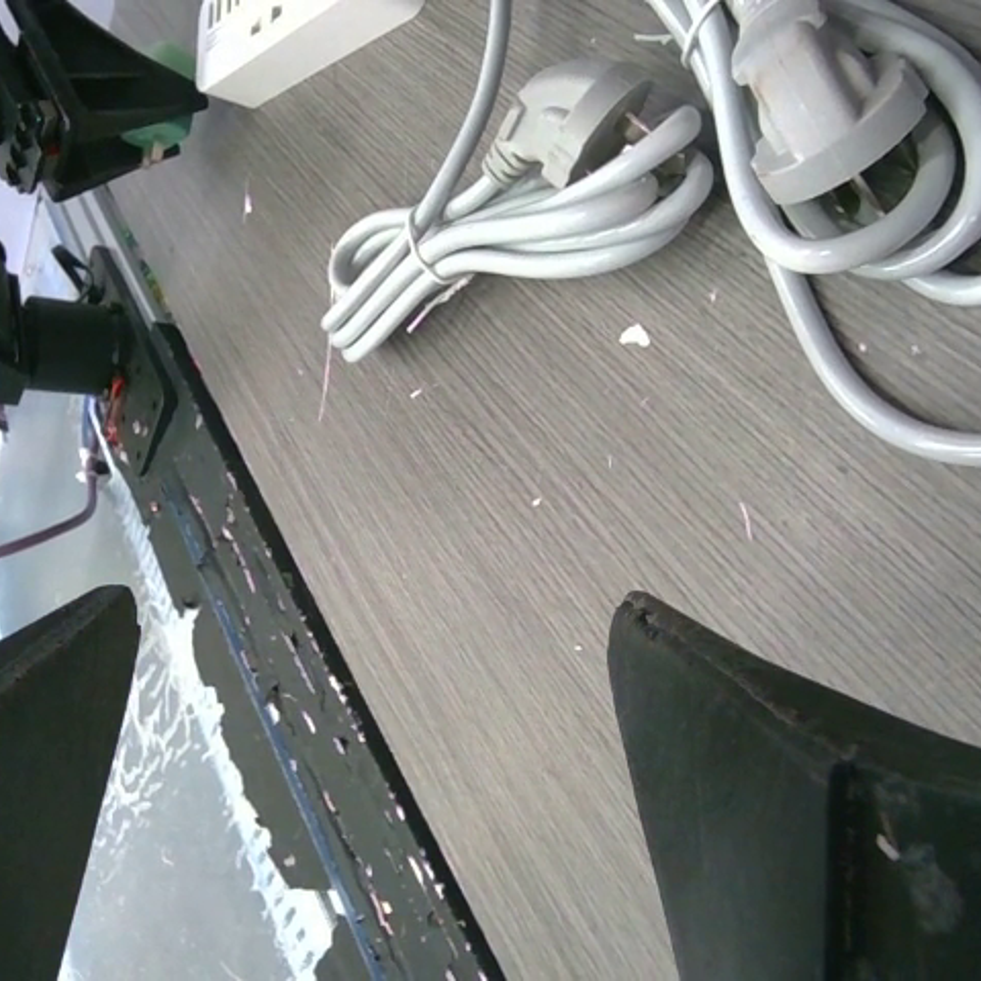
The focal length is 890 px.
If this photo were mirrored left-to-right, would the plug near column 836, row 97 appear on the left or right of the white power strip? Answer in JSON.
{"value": "left"}

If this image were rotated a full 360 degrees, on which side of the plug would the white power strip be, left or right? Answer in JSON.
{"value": "left"}

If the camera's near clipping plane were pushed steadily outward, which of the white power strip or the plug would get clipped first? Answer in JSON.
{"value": "the plug"}

